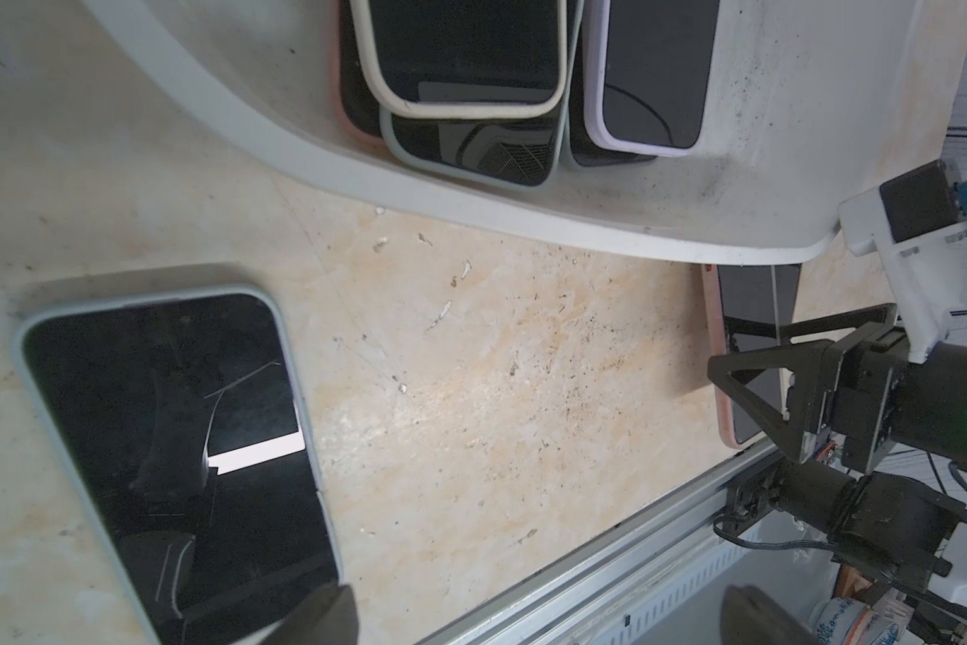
Does the end effector need a leftward or rightward shift to align with the dark phone at x=164, y=384? Reply in plain English.

Left, no doubt.

Along the gripper's pointing direction, would the dark phone at x=164, y=384 lie beyond a 90 millimeters advance?

no

Vertically, in the tool's frame, how far is it from the tool tip's line to the dark phone at x=164, y=384? (Unit: millimetres) Reply in plain English.

About 10 millimeters up.

